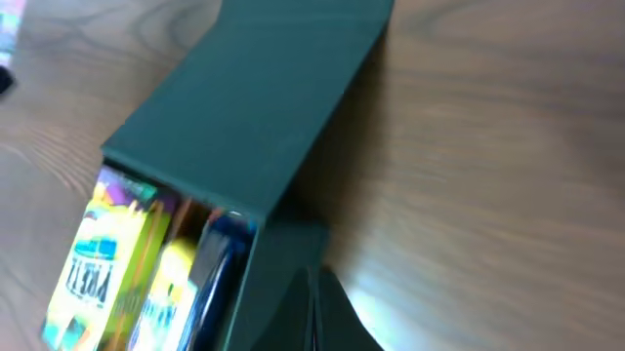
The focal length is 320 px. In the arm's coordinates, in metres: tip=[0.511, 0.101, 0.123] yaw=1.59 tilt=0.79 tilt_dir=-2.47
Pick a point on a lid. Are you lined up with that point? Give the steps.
Lid: at (218, 136)
Going straight down, the gripper lands at: (416, 257)
Offset right in the picture ≈ -0.121 m
Offset up in the picture ≈ 0.083 m
Picture right, in the arm's axes = (cos(yaw), sin(yaw)) = (cos(1.59), sin(1.59)) = (-0.019, 1.000)
Picture up, in the arm's axes = (-sin(yaw), cos(yaw)) = (-1.000, -0.019)
Move = offset right × picture right + offset up × picture up = -0.121 × (-0.019, 1.000) + 0.083 × (-1.000, -0.019) = (-0.081, -0.123) m
Goal = tip + move = (0.511, 0.101) + (-0.081, -0.123) = (0.430, -0.022) m
Length of the move = √((-0.081)² + (-0.123)²) = 0.147 m
Lined up (within 0.02 m)? 0.147 ≥ 0.02, so no
